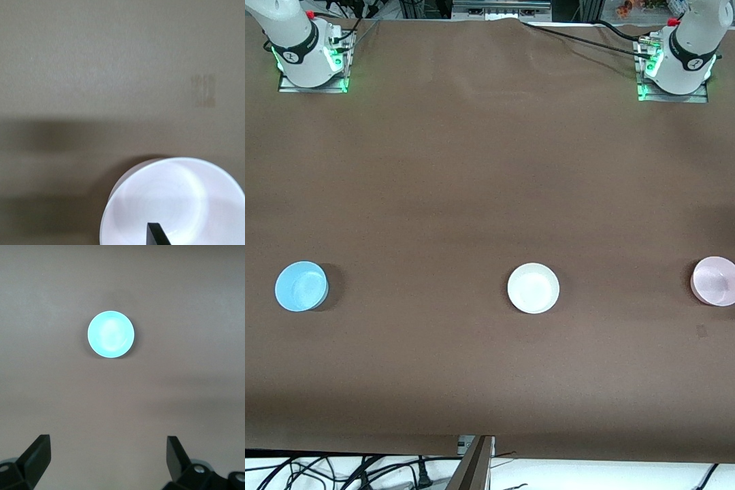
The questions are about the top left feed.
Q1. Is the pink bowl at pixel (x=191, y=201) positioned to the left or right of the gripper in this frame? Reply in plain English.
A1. My answer: right.

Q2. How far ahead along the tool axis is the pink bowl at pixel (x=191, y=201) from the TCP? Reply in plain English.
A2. Close to 7.2 cm.

